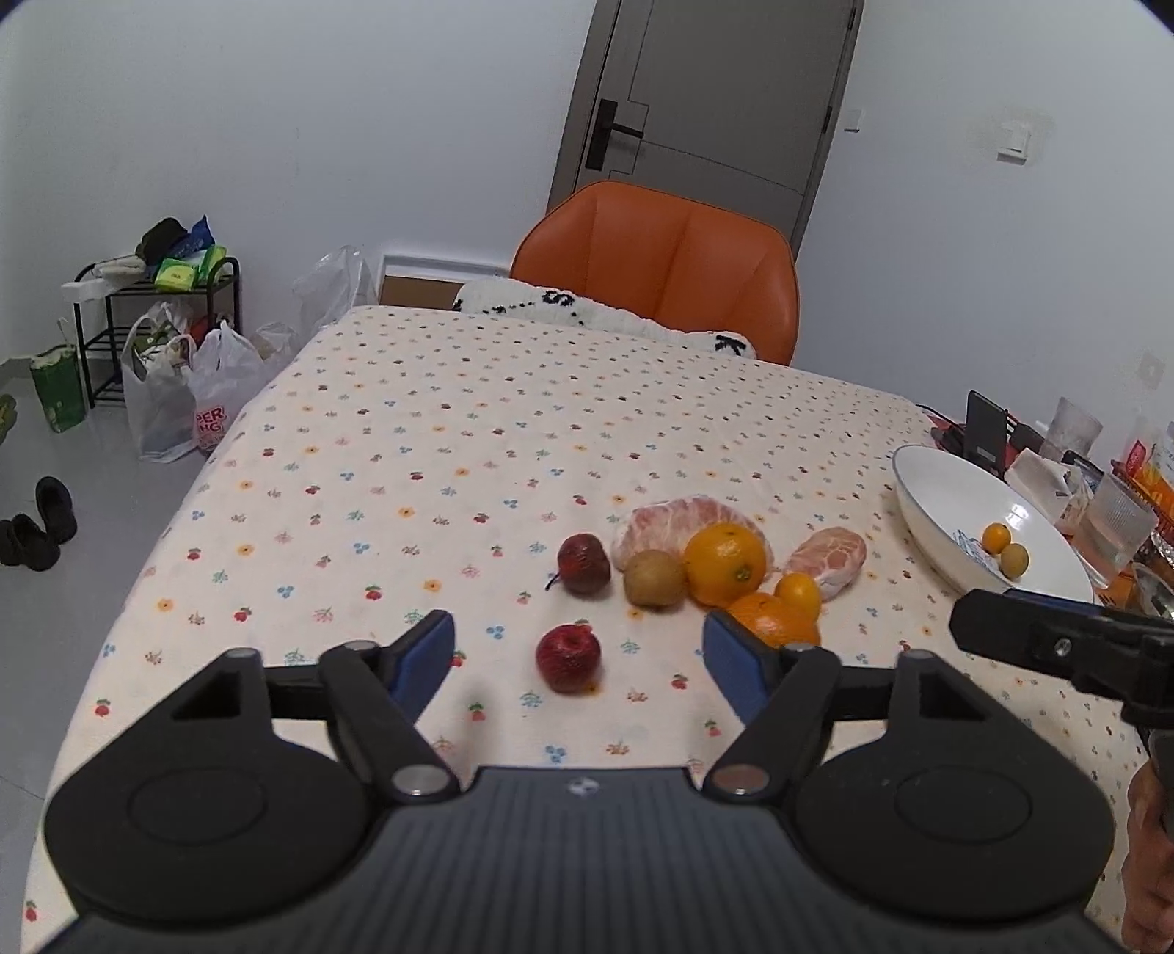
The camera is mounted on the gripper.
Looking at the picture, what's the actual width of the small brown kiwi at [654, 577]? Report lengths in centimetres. 3cm
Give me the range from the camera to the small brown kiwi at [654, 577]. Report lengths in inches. 9in
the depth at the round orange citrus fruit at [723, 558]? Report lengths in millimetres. 234mm
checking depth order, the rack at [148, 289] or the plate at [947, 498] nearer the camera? the plate
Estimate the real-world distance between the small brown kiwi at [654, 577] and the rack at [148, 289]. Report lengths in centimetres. 182cm
